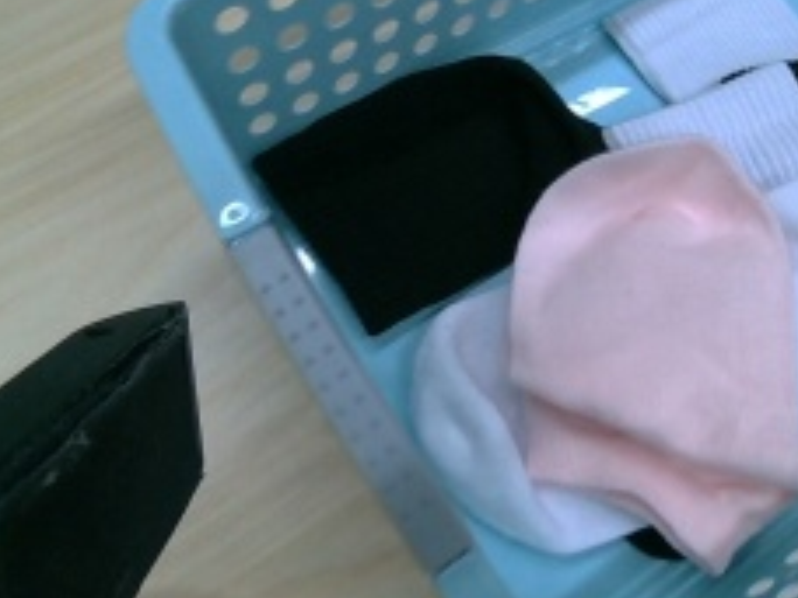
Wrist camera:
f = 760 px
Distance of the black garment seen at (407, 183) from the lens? 24.7 cm.
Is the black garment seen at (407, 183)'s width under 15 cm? Yes.
